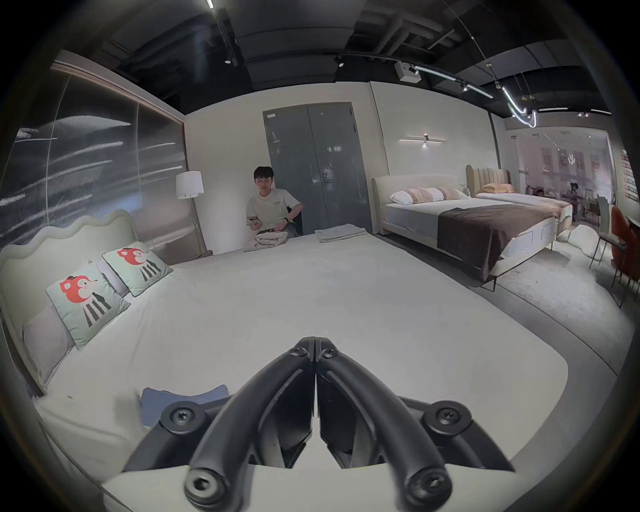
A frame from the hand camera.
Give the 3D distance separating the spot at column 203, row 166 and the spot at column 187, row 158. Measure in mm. 379 mm
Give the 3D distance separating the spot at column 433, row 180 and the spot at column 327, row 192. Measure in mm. 1922 mm
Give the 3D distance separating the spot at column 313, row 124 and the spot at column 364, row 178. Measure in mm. 1200 mm
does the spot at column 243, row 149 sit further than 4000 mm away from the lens No
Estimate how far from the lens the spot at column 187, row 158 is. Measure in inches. 92.4 in
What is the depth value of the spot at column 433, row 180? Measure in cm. 278.8 cm
